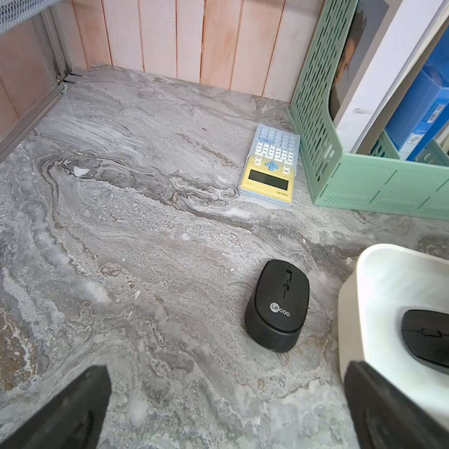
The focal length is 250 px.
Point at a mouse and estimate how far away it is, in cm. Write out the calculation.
Location: (277, 307)
Endpoints: (263, 346), (293, 264)
Apparent span = √((293 - 263)² + (346 - 264)²) = 87 px
Real span ≈ 8.8 cm
Depth = focal length · real span / apparent span = 250 · 8.8 / 87 = 25.3 cm
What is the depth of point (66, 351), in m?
0.23
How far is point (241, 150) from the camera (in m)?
0.42
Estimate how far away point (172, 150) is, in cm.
39.8
